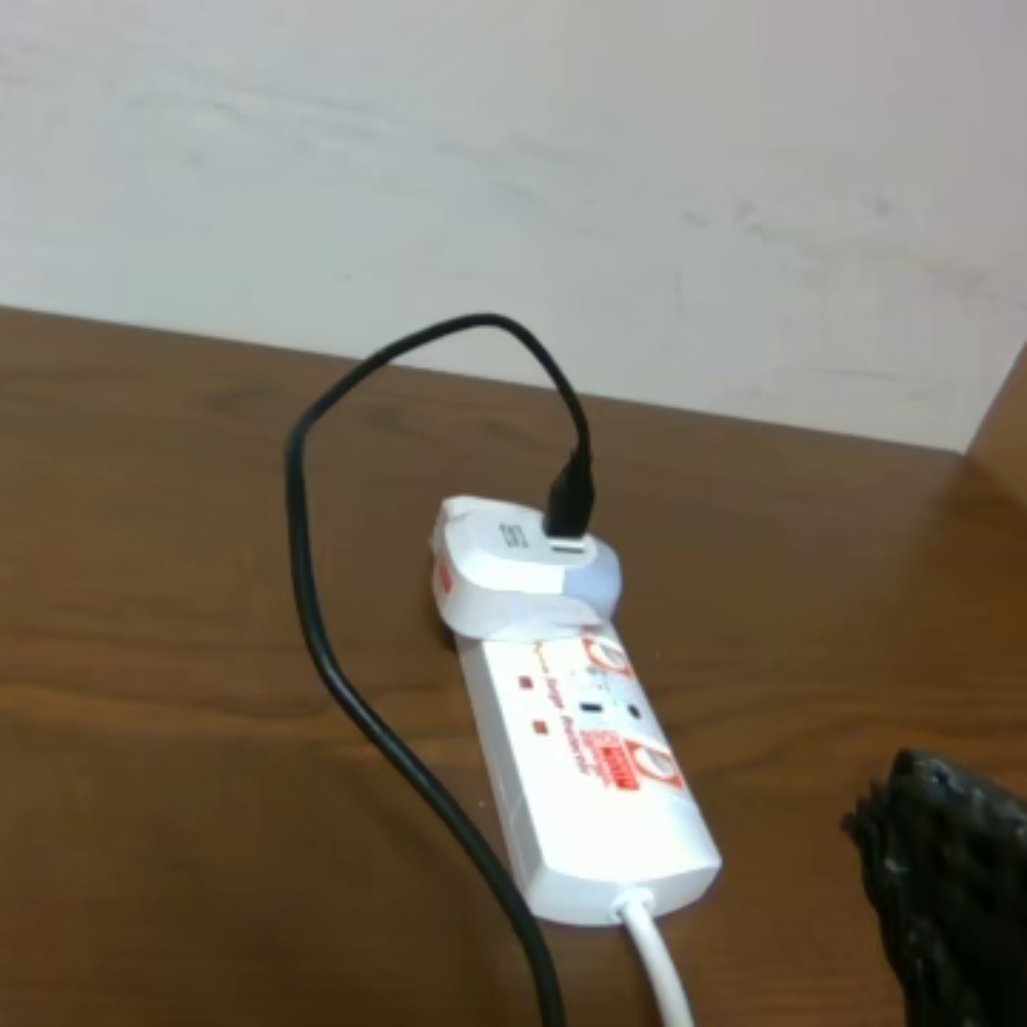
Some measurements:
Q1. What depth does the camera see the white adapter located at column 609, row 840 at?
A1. Around 27.3 cm

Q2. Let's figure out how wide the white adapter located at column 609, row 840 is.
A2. Around 6.2 cm

